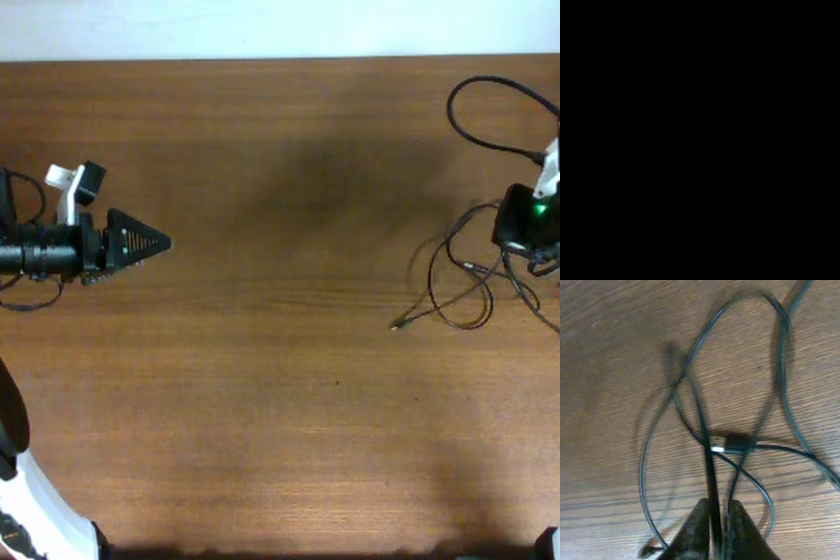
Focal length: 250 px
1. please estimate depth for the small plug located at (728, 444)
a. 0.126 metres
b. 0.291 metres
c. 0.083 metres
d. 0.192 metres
d. 0.192 metres
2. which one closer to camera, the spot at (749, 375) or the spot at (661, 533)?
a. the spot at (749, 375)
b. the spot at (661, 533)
a. the spot at (749, 375)
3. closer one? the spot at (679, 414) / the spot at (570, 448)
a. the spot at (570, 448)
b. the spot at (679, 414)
b. the spot at (679, 414)
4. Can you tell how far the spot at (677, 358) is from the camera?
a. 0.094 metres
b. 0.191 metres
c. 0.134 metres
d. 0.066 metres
b. 0.191 metres
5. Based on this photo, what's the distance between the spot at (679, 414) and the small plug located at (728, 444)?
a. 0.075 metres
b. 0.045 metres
b. 0.045 metres
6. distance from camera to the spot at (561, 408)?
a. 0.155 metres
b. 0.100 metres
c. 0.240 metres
c. 0.240 metres
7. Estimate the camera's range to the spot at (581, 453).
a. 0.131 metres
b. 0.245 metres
b. 0.245 metres
